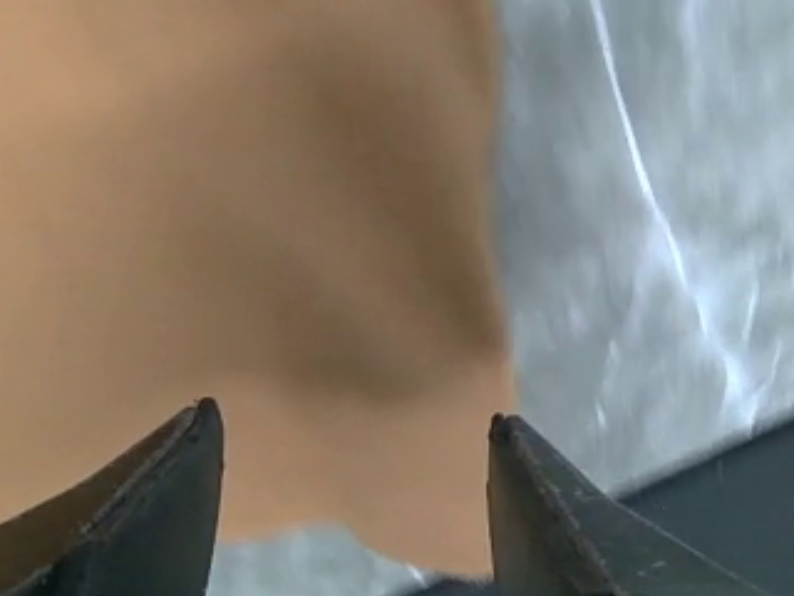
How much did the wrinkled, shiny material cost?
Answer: Can't tell from the photo.
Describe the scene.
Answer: A blurry, smooth sheet of soft-looking material fills much of the view, close to the camera. Two gripper fingers reach in from the bottom corners. Behind them is a shiny, wrinkled surface with a dark area at the lower right.
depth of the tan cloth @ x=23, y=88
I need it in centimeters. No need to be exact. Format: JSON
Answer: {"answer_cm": 16}
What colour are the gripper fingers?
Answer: The gripper fingers are dark grey, close to black.
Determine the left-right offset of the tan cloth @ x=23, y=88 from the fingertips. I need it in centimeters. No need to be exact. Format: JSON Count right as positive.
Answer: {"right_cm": -6}
